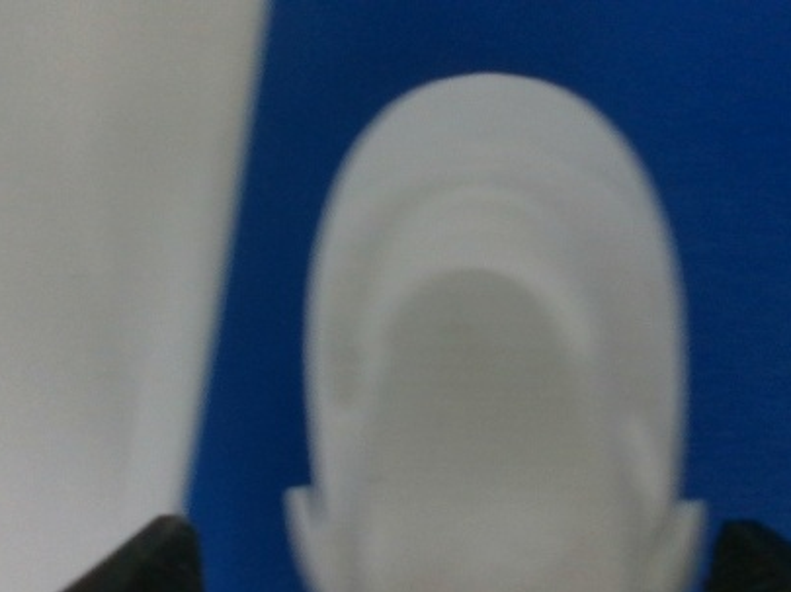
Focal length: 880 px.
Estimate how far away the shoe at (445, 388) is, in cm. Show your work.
Real span ~ 6.2 cm
Opposite edges: (307, 388), (684, 388)
Span in pixels = 684 - 307 = 377 px
Depth = focal length * real span / span in pixels = 880 * 6.2 / 377 = 14.5 cm
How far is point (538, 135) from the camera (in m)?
0.137
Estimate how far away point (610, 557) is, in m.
0.137
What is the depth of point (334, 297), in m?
0.143
